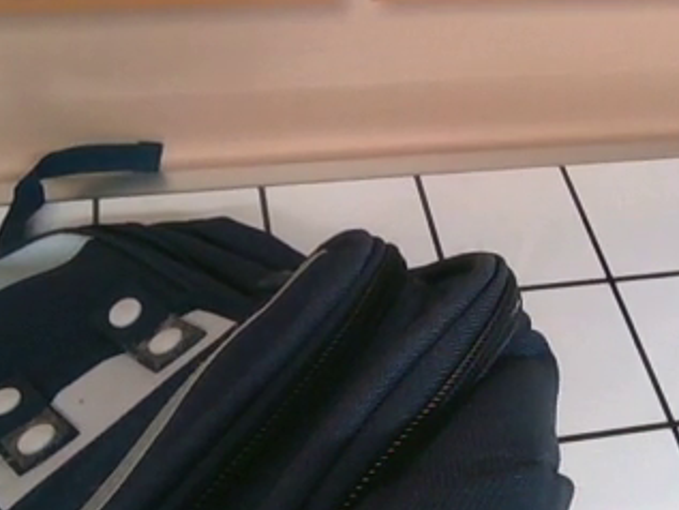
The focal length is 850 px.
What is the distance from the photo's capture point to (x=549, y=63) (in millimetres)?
551

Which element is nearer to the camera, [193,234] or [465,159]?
[193,234]

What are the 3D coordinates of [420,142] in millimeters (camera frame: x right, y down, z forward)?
(55, -75, 578)

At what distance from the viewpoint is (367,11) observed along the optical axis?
50.3 centimetres

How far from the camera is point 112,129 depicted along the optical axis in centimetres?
53.9

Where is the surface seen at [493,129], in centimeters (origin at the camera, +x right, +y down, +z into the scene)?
(10.6, -8.5, 58.3)

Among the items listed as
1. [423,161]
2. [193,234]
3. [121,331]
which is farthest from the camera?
[423,161]

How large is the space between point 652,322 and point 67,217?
35.1cm

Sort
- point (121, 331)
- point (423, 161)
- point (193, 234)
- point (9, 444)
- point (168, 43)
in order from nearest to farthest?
point (9, 444) < point (121, 331) < point (193, 234) < point (168, 43) < point (423, 161)

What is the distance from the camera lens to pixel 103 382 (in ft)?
1.138

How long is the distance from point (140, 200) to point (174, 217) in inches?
1.08

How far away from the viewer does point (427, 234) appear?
20.54 inches

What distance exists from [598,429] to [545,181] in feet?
0.606

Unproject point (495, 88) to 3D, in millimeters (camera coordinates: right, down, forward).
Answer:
(103, -108, 561)

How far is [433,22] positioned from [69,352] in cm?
29.2

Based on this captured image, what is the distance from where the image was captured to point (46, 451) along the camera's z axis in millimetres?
321

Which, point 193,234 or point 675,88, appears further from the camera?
point 675,88

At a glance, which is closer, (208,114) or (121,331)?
(121,331)

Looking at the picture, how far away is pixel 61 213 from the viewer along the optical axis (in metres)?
0.520

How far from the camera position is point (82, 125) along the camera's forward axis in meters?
0.533

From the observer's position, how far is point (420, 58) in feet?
1.750

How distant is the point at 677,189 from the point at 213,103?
308 mm

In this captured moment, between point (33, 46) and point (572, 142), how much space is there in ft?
1.134
